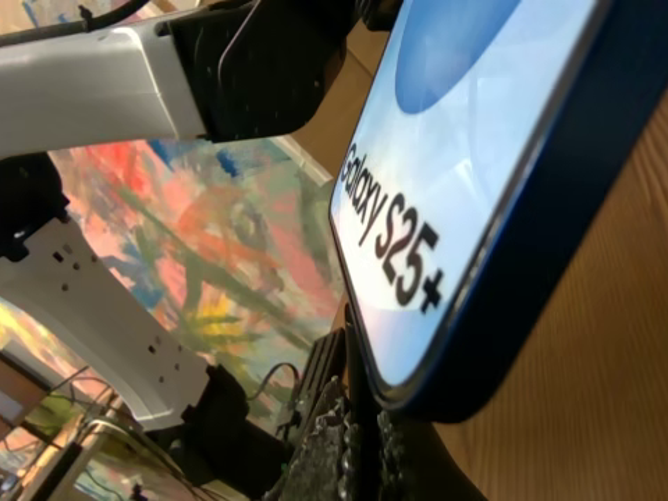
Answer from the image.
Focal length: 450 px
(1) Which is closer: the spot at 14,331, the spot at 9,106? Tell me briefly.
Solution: Looks like the spot at 9,106.
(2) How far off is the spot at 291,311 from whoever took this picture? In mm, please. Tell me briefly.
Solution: Maybe 1196 mm.
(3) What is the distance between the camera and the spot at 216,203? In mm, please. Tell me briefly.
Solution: Roughly 1044 mm.
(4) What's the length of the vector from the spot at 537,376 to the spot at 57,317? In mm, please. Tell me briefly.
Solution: About 363 mm apart.
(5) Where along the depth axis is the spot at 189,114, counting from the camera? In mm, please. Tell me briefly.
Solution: 208 mm, roughly.
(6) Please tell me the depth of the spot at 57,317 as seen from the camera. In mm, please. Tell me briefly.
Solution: It's about 334 mm away.
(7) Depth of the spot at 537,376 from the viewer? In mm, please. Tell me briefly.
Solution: 346 mm.
